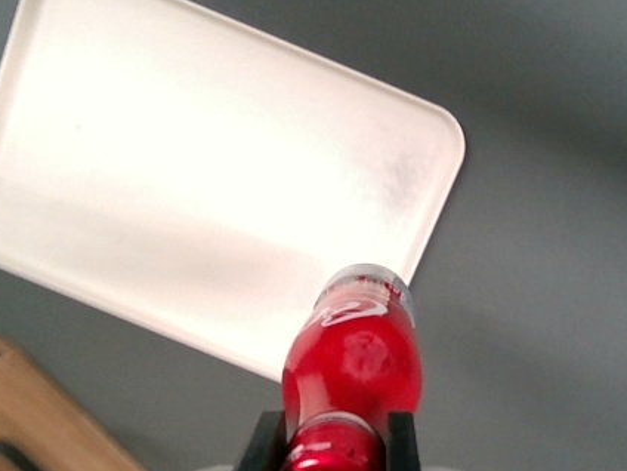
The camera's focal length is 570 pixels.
Q1. Estimate how far from the lens the bottle at 355,360 is.
Options: 7.0 in | 3.9 in | 12.4 in
A1. 7.0 in

Q2. Is the surface at 173,208 nearer than 11 in to the camera or not?
Options: No | Yes
A2. No

Q3. what's the gap in depth from the surface at 306,360 to the surface at 261,222
Options: 2.9 in | 12.4 in | 4.7 in | 7.7 in
A3. 12.4 in

Q4. Give me the range from the camera to the tray at 178,218.
Options: 34.0 in | 19.8 in
A4. 19.8 in

